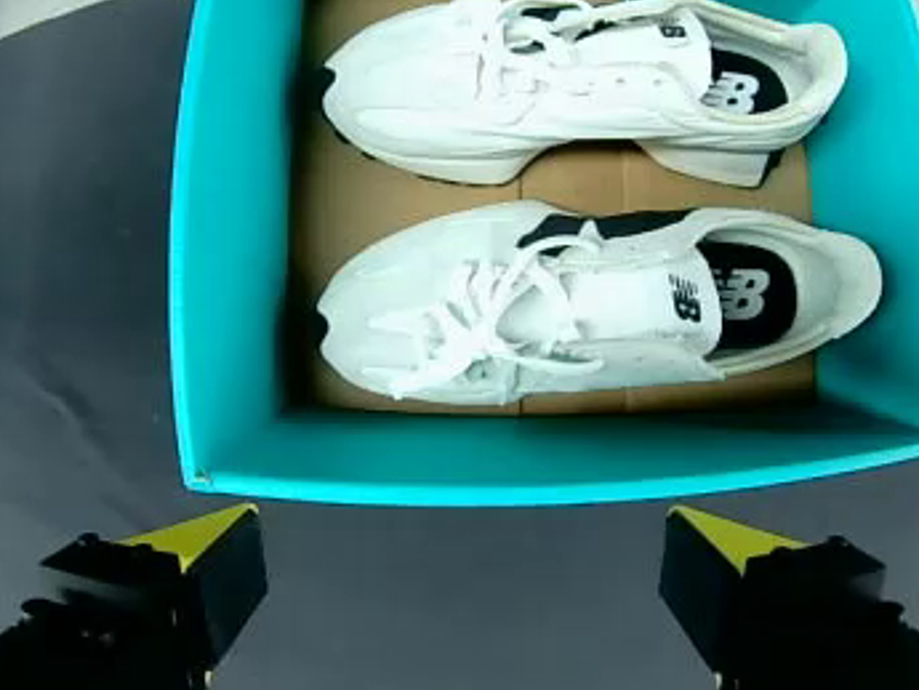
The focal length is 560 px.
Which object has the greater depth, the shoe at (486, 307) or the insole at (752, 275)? the insole
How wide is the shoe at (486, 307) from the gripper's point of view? 8.0 cm
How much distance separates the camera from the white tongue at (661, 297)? 24.5 cm
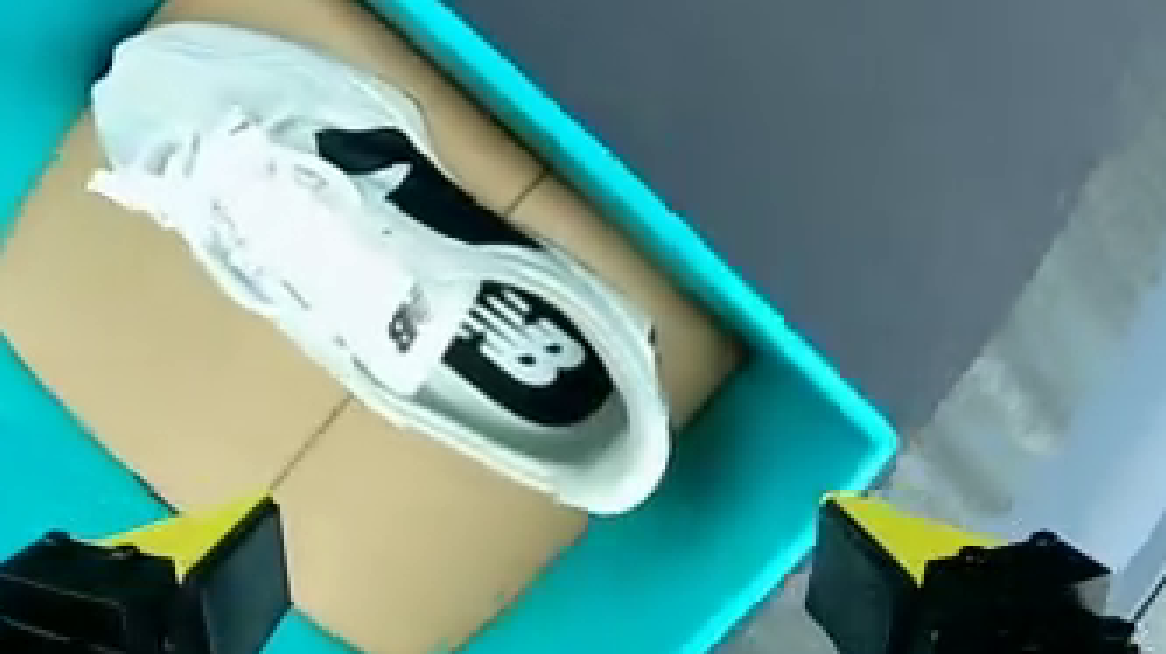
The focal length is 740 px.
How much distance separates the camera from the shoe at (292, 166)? 25.8 cm
